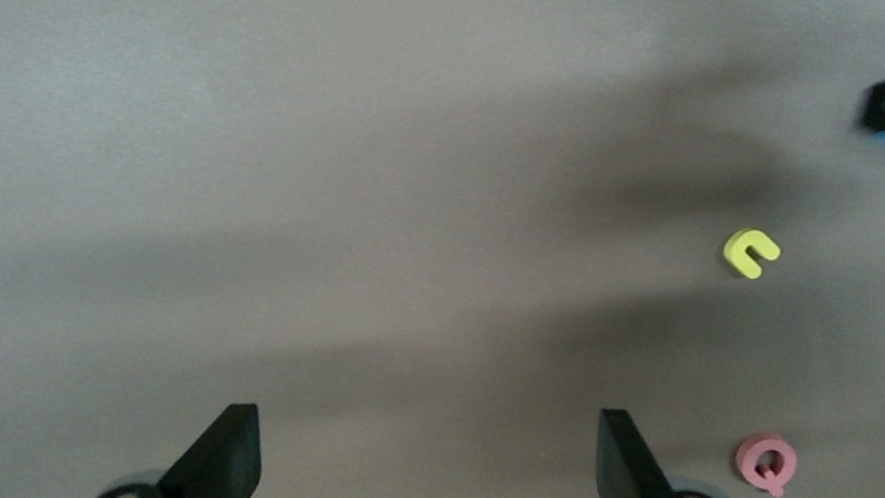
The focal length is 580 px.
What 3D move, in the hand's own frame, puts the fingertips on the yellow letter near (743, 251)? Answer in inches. It's 6.4 inches right, 1.2 inches up and 6.0 inches forward in the gripper's frame.
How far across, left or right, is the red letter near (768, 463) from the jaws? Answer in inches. My estimate is 7.5 inches right.
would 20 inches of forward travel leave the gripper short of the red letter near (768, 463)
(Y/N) N.
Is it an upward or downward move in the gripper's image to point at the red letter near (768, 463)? Down.
